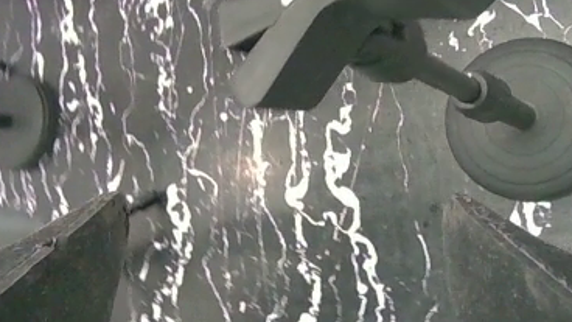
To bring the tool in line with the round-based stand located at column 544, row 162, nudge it right.
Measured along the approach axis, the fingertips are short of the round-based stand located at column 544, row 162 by 15.6 cm.
